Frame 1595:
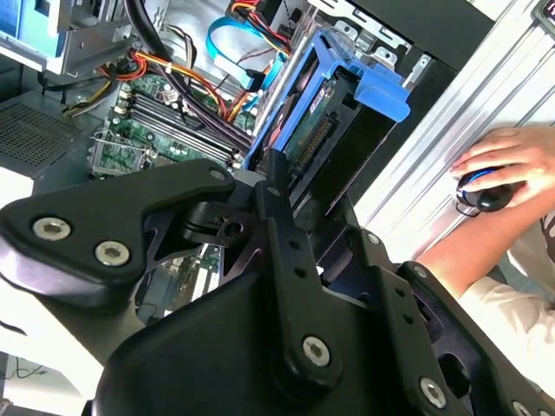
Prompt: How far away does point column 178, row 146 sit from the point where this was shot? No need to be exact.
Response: Somewhere near 43 cm.

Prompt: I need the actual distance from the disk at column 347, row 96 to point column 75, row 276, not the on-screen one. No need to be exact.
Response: Looks like 10 cm.

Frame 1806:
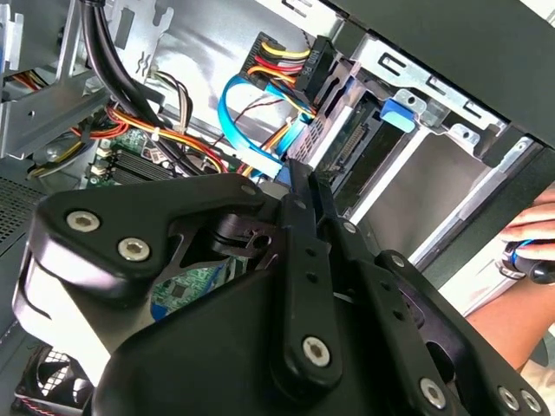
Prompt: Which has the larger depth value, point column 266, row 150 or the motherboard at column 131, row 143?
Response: Farther: the motherboard at column 131, row 143

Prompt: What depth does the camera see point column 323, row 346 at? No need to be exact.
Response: About 7 cm from the camera.

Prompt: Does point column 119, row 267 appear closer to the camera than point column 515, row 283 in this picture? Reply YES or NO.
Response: YES.

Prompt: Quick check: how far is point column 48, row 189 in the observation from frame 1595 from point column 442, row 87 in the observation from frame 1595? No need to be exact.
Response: Around 37 cm.

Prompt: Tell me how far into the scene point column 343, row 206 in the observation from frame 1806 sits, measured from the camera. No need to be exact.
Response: 20 cm from the camera.

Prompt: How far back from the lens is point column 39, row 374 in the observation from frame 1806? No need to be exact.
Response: Roughly 31 cm.

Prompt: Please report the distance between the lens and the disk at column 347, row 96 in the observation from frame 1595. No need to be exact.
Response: 12 cm or so.

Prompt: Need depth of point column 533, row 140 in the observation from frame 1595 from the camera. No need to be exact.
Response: 41 cm, roughly.

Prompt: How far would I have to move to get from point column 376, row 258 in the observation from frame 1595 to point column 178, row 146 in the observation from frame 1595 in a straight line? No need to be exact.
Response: About 37 cm.

